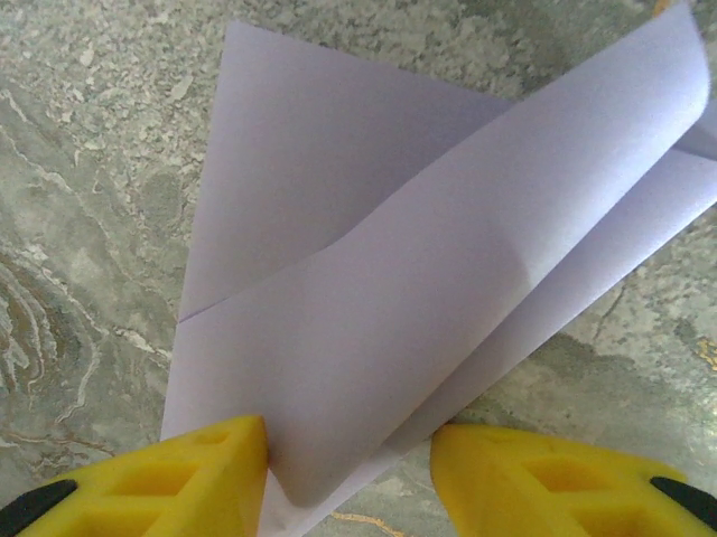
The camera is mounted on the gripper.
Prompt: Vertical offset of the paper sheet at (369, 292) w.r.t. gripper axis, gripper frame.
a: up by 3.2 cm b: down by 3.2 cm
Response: a

